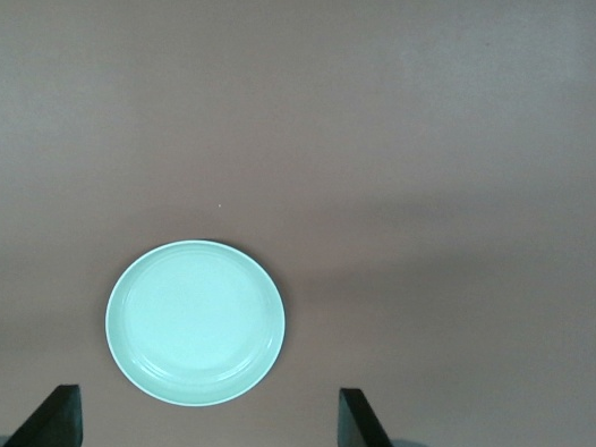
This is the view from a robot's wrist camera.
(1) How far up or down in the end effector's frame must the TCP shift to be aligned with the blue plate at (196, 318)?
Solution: The gripper should go 72 mm down.
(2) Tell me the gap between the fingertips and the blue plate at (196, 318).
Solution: The blue plate is 346 mm away.
